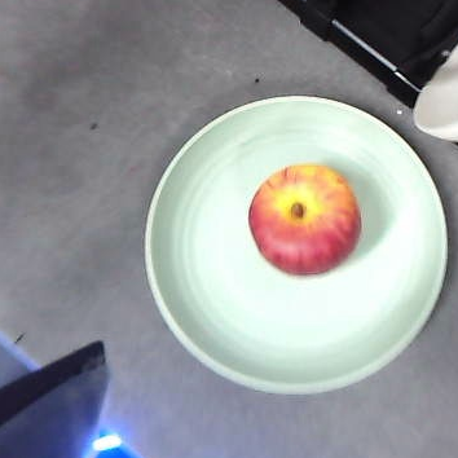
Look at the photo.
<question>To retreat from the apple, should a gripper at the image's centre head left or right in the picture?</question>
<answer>Left.</answer>
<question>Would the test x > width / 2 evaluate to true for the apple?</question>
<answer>Yes.</answer>
